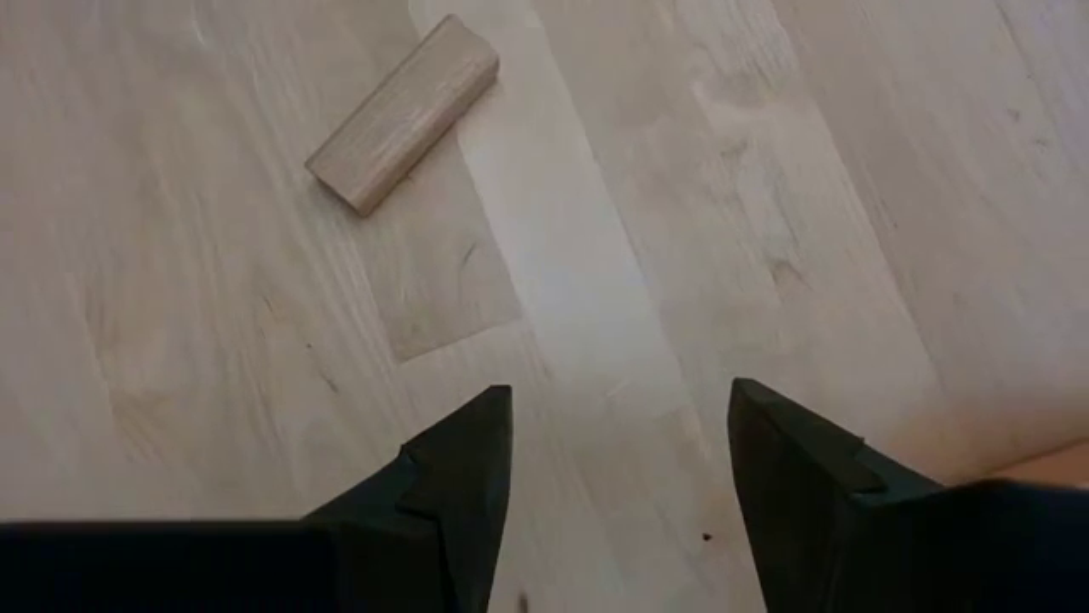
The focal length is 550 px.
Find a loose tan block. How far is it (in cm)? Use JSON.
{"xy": [405, 111], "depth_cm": 19.1}
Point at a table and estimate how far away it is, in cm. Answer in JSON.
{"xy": [768, 203], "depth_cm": 21.2}
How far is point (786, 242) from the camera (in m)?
0.21
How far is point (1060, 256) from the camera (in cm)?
21.9
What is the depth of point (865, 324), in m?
0.21
